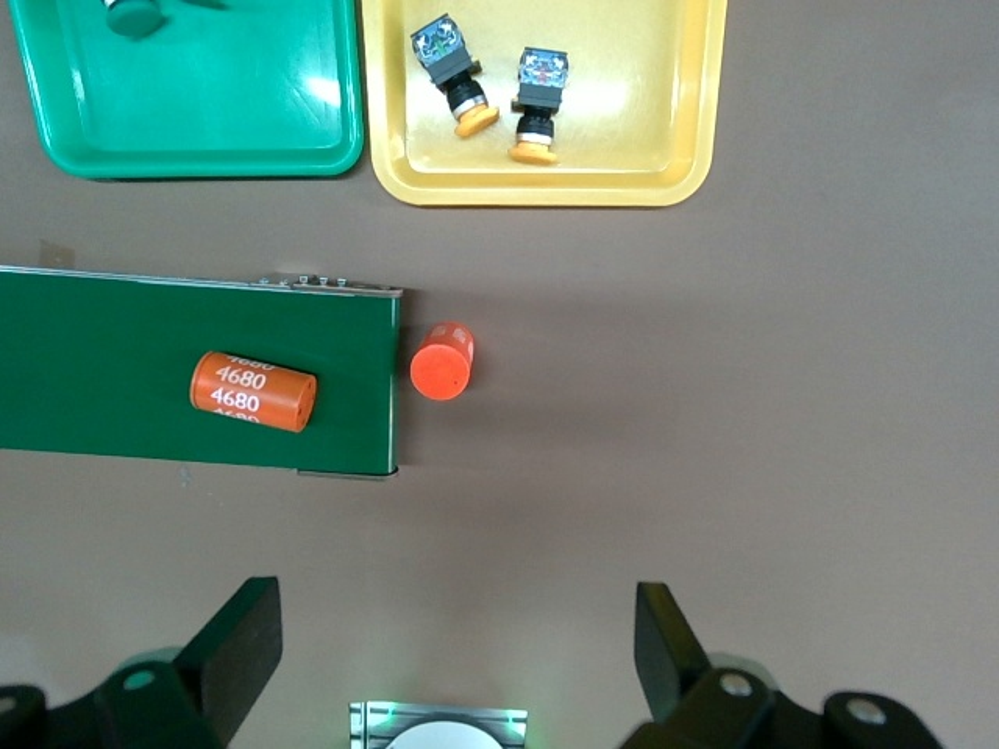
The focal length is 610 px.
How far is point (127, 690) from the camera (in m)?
0.102
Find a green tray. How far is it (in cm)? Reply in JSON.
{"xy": [244, 89], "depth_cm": 47.8}
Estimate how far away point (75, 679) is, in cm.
66.1
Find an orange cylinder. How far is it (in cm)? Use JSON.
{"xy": [266, 394], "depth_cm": 45.8}
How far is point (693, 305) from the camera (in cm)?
52.9
